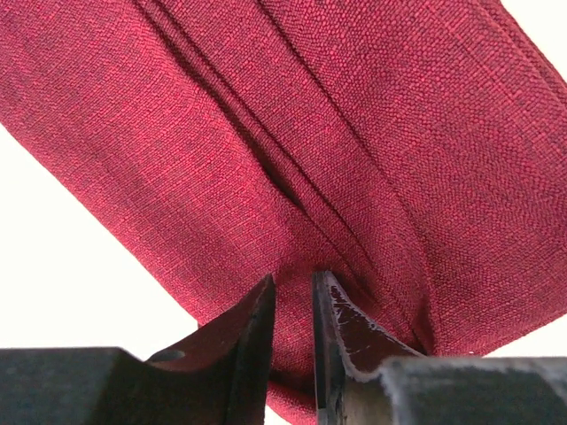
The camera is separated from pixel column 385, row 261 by 0.129 metres.
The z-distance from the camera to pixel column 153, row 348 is 0.215 metres.
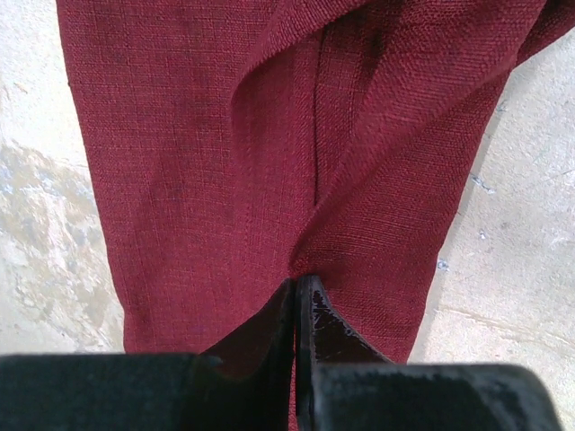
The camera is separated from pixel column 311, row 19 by 0.124 metres.
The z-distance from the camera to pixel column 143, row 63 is 0.168 metres.
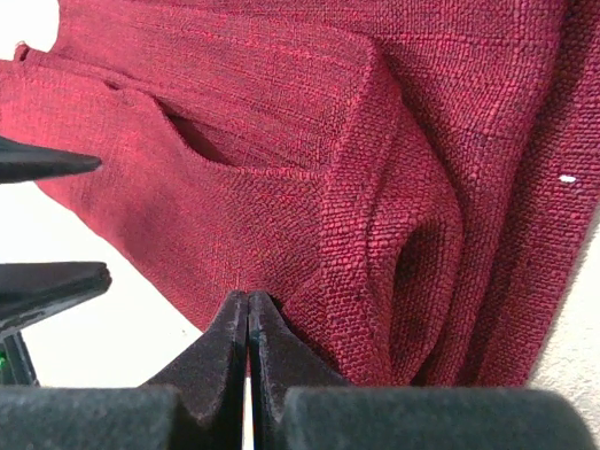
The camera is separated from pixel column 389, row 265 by 0.100 metres.
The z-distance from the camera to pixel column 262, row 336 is 0.103 metres.
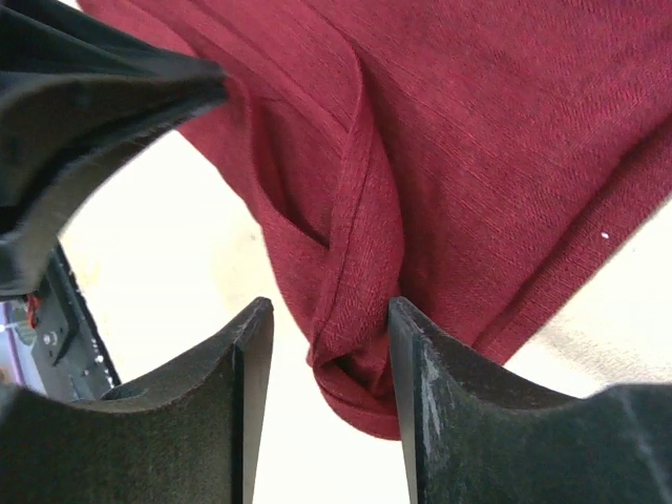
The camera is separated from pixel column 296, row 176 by 0.214 metres.
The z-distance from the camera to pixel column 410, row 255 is 0.187 metres.
